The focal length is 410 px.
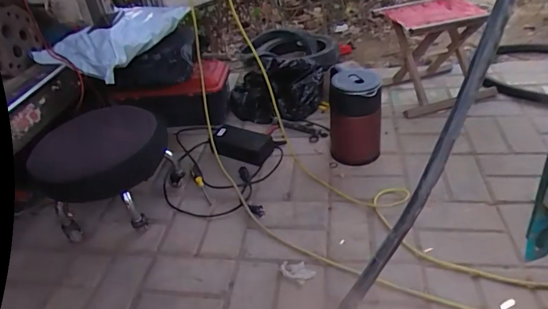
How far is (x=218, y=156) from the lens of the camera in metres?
1.249

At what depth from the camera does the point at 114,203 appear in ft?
3.580

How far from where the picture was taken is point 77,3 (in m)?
1.263

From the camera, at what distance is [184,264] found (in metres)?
0.932

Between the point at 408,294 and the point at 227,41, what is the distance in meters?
1.583

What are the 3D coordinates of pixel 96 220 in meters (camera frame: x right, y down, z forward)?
(-0.460, 0.170, 1.068)

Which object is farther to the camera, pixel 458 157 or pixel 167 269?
pixel 458 157

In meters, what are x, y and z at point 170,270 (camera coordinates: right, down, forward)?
(-0.230, 0.259, 0.918)

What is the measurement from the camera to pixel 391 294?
828 mm

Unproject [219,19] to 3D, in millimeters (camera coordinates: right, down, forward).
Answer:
(-283, -707, 2165)

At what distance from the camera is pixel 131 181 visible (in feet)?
3.167

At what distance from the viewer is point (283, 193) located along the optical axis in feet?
3.594

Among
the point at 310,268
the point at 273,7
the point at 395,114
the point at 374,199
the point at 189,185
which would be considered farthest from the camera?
the point at 273,7

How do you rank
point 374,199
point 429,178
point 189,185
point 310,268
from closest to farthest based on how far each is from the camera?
point 429,178 → point 310,268 → point 374,199 → point 189,185

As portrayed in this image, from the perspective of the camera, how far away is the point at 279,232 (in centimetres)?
98.6

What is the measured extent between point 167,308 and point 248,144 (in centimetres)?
51.1

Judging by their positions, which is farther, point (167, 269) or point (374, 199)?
point (374, 199)

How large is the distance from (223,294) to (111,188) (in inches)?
14.05

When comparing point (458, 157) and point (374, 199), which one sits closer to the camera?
point (374, 199)

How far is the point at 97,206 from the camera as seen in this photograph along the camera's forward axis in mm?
1085

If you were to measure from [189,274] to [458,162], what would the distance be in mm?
777

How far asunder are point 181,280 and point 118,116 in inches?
18.19

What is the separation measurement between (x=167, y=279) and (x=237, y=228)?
20.2 cm
